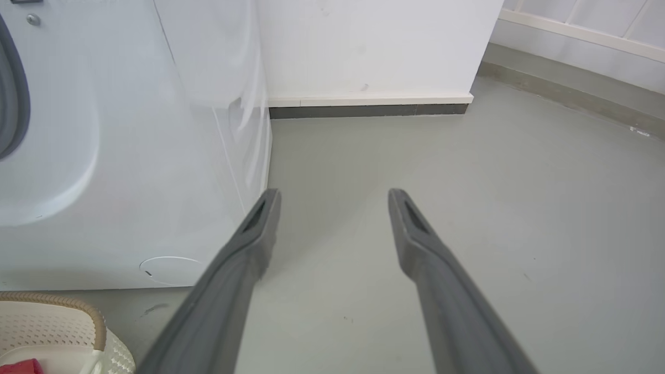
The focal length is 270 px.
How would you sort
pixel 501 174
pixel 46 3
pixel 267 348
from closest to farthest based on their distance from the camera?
1. pixel 46 3
2. pixel 267 348
3. pixel 501 174

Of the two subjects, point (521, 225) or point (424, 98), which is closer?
point (521, 225)

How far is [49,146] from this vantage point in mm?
276

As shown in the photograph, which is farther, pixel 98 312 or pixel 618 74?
pixel 618 74

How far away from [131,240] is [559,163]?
3.492 ft

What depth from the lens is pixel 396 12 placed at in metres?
0.74

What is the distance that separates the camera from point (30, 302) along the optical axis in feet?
1.13

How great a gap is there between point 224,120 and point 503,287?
1.918 ft

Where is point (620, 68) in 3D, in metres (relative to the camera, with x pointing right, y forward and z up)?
(1.254, 1.116, 0.516)

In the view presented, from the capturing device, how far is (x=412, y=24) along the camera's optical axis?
766 mm

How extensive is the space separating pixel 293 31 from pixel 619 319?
991mm

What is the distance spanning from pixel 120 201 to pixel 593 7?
5.680ft

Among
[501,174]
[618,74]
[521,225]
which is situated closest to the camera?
[521,225]

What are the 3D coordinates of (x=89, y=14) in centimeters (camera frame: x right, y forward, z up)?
(-17.2, 18.0, 12.2)

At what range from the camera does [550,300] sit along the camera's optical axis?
0.52m

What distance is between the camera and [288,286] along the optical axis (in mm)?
534

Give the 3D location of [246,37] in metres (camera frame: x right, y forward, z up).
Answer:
(-0.168, 0.518, 0.291)

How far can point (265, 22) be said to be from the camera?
74.1 centimetres

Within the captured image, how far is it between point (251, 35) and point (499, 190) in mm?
719

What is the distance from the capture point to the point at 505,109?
1.03 meters

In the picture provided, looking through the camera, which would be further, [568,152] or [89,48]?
[568,152]

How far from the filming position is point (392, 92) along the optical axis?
0.91 m

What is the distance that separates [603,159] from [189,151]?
3.719 feet
